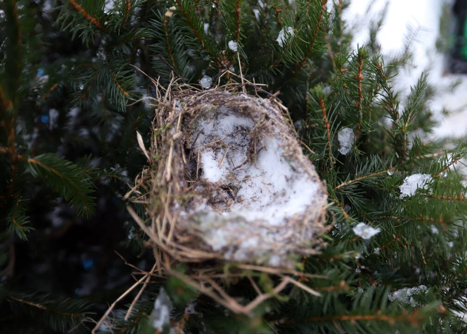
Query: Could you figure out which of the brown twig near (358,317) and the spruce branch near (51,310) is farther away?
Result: the spruce branch
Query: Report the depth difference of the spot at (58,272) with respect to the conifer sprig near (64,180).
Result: approx. 12.3 cm
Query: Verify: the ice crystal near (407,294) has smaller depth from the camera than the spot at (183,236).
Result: nope
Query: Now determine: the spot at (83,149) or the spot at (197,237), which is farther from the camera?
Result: the spot at (83,149)
